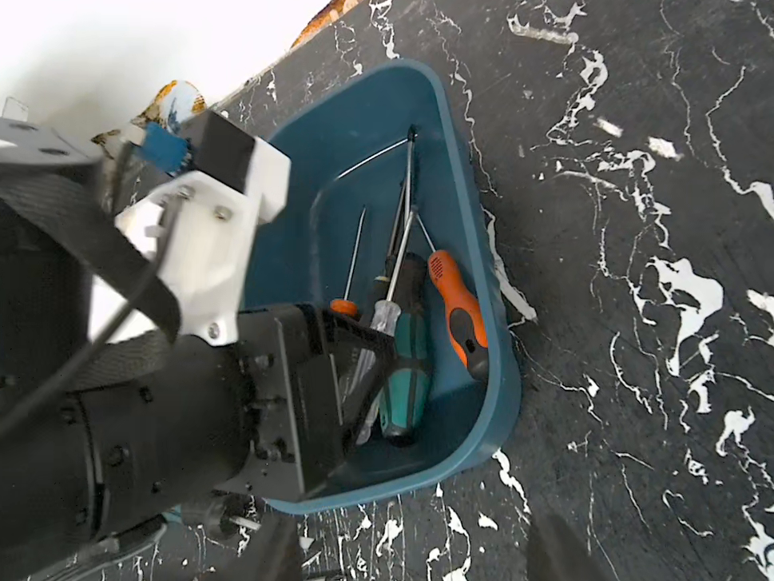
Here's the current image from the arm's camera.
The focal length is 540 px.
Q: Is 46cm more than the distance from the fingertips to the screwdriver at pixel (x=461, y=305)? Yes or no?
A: Yes.
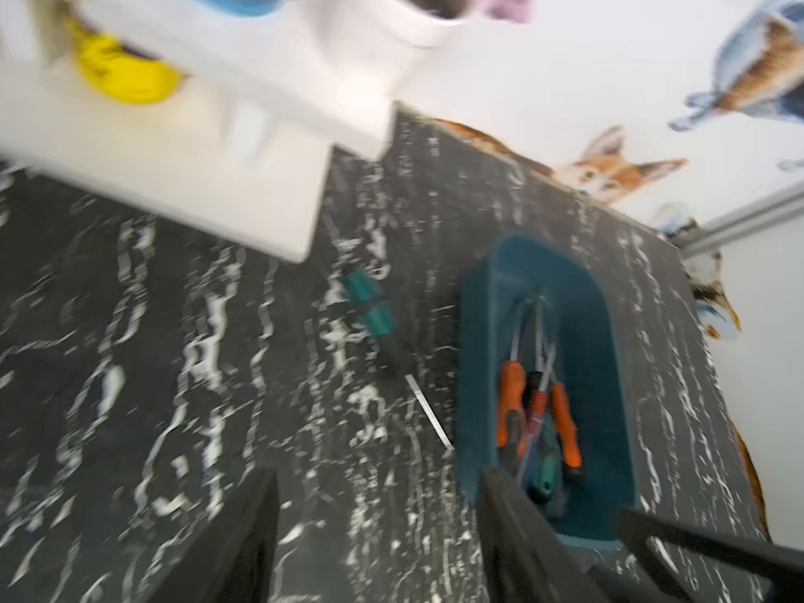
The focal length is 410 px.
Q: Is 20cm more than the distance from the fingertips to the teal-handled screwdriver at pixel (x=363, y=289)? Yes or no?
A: No.
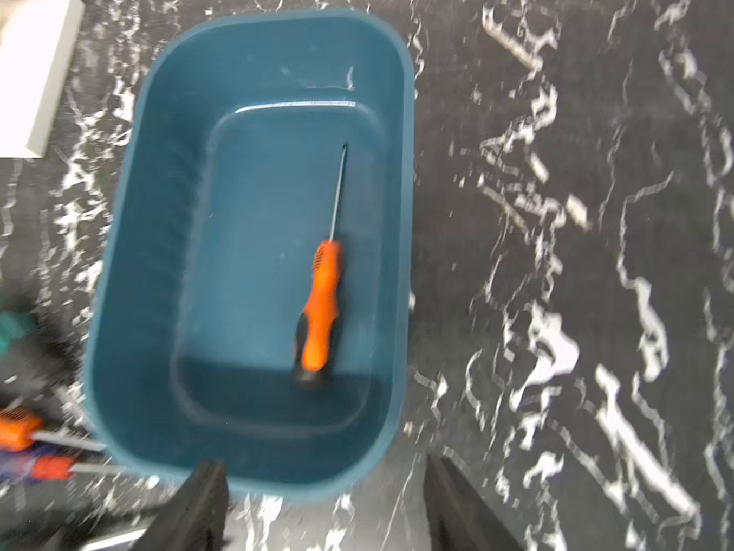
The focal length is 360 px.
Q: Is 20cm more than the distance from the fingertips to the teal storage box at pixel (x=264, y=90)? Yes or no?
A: No.
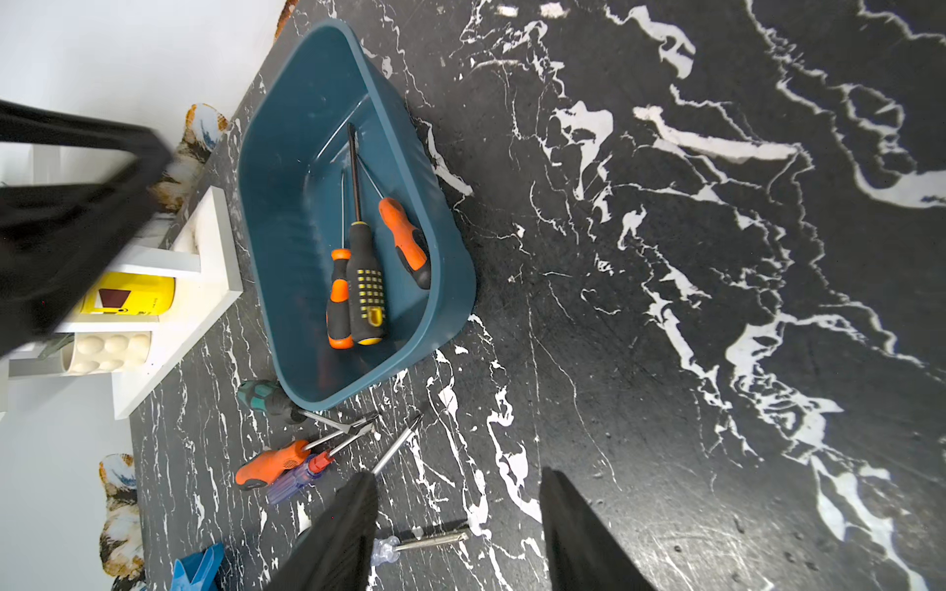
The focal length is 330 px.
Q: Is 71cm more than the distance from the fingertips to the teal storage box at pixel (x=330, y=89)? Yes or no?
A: Yes.
